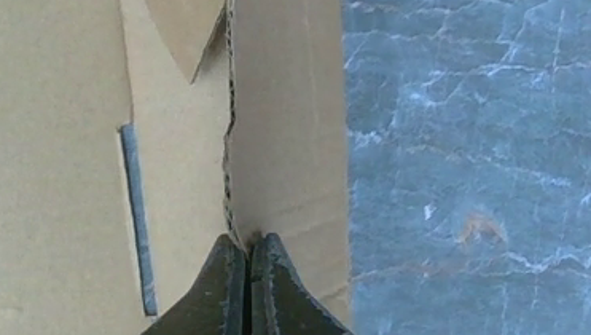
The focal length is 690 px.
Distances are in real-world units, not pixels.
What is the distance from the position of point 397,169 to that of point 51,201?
0.364ft

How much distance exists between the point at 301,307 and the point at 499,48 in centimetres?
16.6

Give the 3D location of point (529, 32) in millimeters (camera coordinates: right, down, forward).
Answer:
(80, -46, 242)

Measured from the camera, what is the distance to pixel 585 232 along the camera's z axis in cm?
26.1

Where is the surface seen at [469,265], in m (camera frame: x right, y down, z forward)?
(0.061, 0.035, 0.246)

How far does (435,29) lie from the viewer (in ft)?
0.754

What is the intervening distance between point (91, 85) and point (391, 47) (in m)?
0.096

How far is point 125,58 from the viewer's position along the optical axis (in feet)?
0.648

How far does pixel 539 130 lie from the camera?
24.8 cm

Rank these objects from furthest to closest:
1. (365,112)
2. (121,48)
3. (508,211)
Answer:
(508,211)
(365,112)
(121,48)

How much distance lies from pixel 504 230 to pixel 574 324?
5.1cm

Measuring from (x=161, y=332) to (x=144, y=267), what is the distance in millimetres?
120

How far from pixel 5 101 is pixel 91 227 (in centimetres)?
4.4

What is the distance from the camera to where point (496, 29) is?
23.7cm

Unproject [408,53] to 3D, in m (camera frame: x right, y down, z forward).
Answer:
(0.037, -0.037, 0.228)

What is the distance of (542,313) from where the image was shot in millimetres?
259

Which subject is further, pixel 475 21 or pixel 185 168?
pixel 475 21

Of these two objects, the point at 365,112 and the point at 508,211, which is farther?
the point at 508,211

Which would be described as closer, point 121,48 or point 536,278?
point 121,48

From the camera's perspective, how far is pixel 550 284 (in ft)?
0.850

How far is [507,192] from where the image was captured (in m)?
0.248

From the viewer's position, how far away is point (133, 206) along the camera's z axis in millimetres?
203

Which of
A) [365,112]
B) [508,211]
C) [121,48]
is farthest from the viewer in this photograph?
[508,211]
